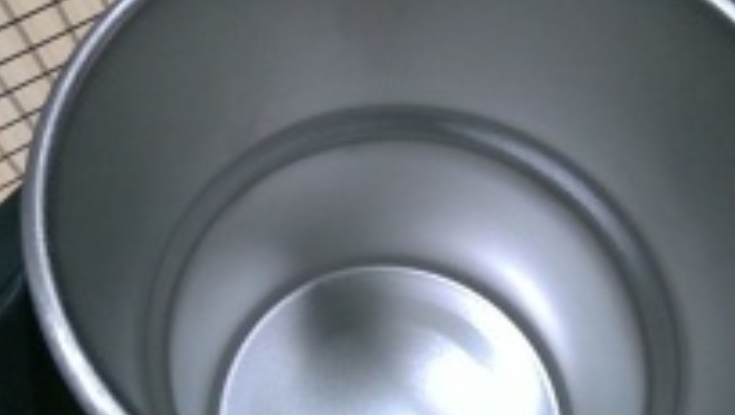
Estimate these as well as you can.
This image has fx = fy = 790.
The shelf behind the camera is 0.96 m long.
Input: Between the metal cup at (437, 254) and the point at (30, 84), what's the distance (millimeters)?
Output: 288 mm
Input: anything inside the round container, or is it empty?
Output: Looks empty
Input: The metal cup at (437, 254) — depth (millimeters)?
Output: 124 mm
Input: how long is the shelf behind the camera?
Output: The shelf is 0.96 m long.
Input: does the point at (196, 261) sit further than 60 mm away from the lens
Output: Yes
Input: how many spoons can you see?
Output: None visible
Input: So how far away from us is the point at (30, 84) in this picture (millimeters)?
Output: 351 mm
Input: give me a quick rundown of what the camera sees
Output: Close-up view down into a round, silvery metal container with a shiny rim and a stepped interior. Nothing appears to be inside it. A dark wire-like grid over a tan background shows at the upper left, with something dark below it.
